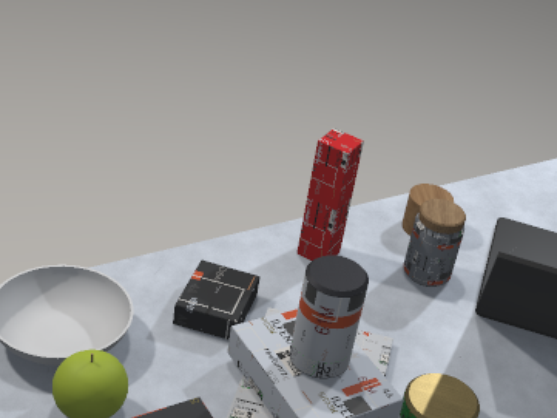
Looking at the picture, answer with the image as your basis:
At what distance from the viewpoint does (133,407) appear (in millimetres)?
1143

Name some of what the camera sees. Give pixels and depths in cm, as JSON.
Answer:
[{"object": "jar", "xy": [434, 242], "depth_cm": 132.9}]

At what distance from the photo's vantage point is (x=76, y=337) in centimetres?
121.4

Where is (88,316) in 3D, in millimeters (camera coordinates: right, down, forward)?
(-215, 123, 1242)

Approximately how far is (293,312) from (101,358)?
233mm

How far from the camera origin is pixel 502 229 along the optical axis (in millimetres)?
1487

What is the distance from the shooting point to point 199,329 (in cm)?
124.9

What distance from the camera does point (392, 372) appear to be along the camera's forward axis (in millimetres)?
1237

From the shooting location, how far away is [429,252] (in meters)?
1.34

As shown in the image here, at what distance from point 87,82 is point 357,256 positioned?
5.516ft

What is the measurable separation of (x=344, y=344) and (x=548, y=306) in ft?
0.90

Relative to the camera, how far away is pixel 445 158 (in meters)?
2.87

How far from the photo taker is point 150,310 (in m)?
1.27

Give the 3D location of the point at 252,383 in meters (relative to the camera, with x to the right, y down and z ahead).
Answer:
(-0.028, 0.190, 1.172)
